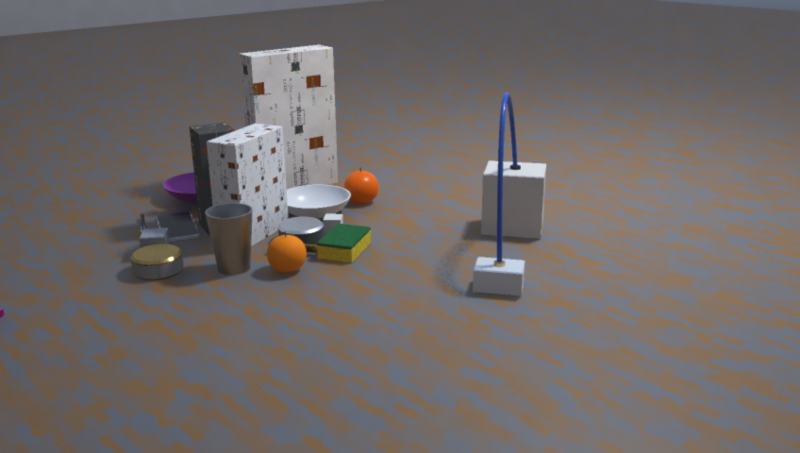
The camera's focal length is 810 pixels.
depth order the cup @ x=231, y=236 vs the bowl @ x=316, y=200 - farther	The bowl
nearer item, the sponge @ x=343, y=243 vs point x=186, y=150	The sponge @ x=343, y=243
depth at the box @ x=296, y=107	1.74 m
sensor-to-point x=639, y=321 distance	1.22 m
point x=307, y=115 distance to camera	1.76 m
